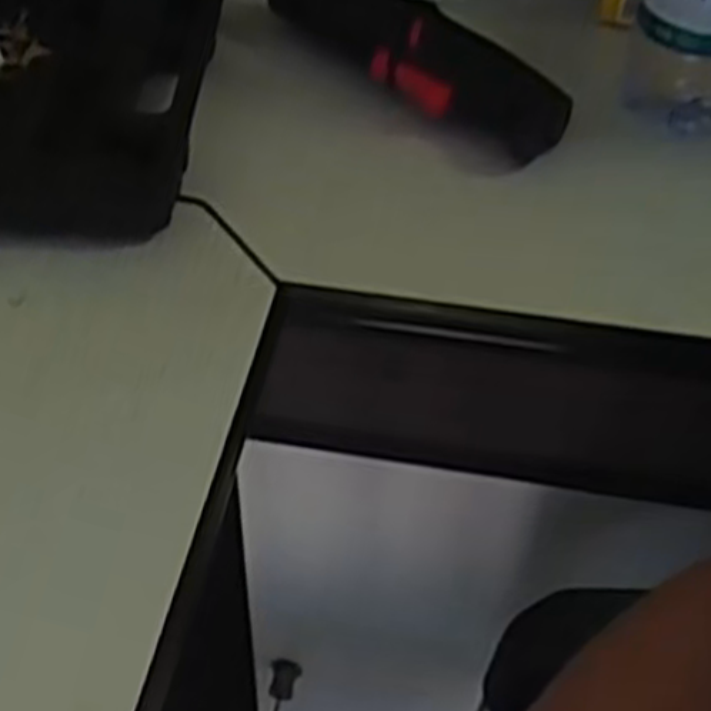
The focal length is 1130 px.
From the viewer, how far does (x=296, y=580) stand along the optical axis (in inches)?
28.58

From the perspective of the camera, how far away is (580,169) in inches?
22.15

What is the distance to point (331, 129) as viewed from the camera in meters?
0.575

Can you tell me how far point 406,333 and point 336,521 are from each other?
0.675ft

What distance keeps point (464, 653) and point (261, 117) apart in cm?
38.1

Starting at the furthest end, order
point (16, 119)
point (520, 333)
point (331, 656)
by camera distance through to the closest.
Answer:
point (331, 656) → point (16, 119) → point (520, 333)

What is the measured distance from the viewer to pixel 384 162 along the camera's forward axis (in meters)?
0.563

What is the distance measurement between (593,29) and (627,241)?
15.3 cm

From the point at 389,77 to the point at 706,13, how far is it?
14.9 centimetres

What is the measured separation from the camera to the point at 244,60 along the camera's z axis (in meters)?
0.600

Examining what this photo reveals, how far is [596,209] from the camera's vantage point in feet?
1.798

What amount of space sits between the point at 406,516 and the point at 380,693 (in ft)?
0.687

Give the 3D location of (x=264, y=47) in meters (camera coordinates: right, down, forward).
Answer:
(-0.049, -0.166, 0.613)

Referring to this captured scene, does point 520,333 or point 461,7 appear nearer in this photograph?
point 520,333

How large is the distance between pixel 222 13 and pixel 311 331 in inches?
8.69

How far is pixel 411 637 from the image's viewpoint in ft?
2.459

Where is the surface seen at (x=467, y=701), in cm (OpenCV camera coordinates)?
(7.9, 24.4, 79.0)

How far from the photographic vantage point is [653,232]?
1.801ft

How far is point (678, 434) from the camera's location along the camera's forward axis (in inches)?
21.04

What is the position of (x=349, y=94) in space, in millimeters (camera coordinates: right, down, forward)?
(-4, -133, 582)

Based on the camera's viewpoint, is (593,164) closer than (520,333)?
No

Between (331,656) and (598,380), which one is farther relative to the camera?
(331,656)

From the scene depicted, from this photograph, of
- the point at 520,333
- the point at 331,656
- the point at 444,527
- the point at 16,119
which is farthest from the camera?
the point at 331,656
